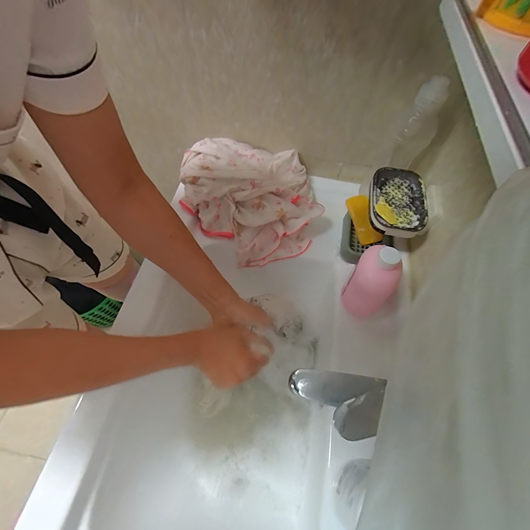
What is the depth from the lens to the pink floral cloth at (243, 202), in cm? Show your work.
Edge pixels: (181, 205), (322, 205)
True size across the view ≈ 29.1 cm
Size in the image = 322 − 181 = 141 px
Focal length ≈ 260 px
Depth = focal length × true size / size in the image = 260 × 29.1 / 141 = 53.7 cm
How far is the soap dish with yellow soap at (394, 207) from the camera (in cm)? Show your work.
Edge pixels: (398, 168), (398, 237)
True size across the view ≈ 11.7 cm
Size in the image = 237 − 168 = 69 px
Depth = focal length × true size / size in the image = 260 × 11.7 / 69 = 44.1 cm
